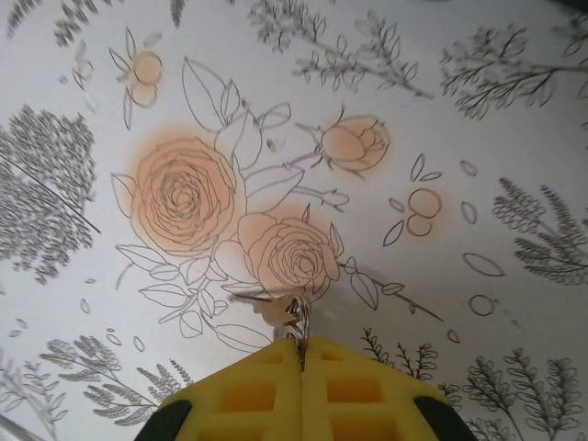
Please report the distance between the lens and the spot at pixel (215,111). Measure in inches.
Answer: 4.5 inches from the camera.
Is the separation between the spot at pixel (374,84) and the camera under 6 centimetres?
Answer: No.
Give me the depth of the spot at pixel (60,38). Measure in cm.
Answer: It's 12.5 centimetres away.
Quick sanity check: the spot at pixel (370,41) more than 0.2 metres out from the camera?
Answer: No.
